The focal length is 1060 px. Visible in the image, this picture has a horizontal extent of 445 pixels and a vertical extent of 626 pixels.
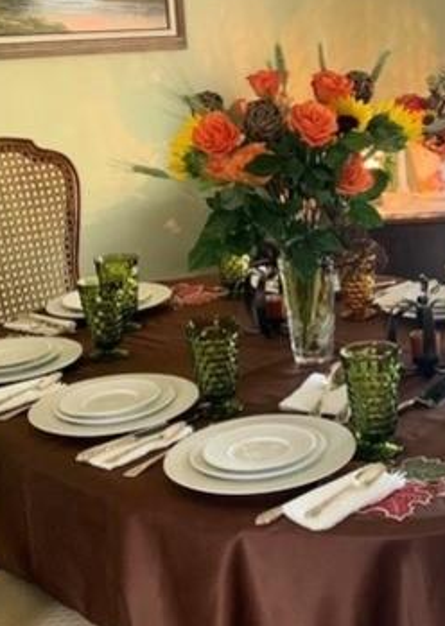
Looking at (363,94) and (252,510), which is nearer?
(252,510)

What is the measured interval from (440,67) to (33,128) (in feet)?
5.38

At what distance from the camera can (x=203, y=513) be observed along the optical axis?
1.54m

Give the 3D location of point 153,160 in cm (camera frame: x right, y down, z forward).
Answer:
(-25, -56, 389)

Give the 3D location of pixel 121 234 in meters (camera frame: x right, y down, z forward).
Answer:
(-0.36, -0.29, 3.88)

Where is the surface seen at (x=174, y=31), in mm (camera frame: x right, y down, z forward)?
(-169, -1013, 3794)

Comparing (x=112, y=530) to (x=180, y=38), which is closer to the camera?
(x=112, y=530)

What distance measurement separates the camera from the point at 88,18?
11.7ft

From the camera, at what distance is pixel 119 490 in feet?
5.33

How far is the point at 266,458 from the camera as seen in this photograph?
64.6 inches

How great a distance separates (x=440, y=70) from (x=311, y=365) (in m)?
2.43

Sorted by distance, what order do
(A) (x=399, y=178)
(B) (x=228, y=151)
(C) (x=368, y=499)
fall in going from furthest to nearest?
(A) (x=399, y=178) → (B) (x=228, y=151) → (C) (x=368, y=499)

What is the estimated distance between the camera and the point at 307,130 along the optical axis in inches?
70.0

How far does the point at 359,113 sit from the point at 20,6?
6.26 ft

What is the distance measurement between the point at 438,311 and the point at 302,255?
1.04ft

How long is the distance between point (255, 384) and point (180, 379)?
14 cm

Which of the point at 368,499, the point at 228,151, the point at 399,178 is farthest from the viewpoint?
the point at 399,178

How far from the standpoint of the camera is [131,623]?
159 cm

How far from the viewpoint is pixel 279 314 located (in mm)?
2274

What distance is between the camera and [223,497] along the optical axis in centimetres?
157

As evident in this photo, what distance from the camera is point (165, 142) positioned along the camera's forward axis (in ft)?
12.8

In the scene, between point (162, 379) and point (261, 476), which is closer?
point (261, 476)

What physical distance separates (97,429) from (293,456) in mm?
361
